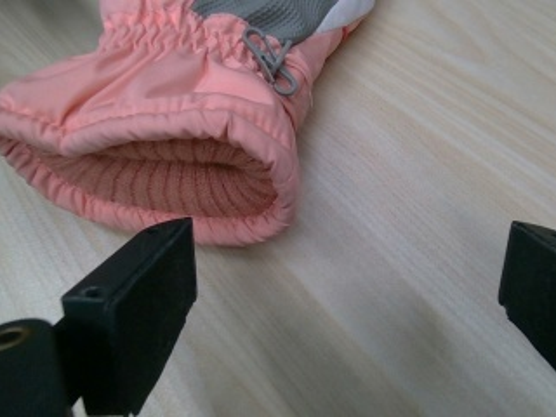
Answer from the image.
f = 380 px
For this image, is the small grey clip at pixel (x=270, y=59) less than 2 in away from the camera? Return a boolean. false
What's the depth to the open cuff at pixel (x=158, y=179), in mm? 133 mm
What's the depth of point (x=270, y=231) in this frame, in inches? 5.0 in
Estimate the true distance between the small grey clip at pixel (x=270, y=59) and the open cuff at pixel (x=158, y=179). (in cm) 5.5 cm
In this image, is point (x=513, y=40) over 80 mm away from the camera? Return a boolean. true
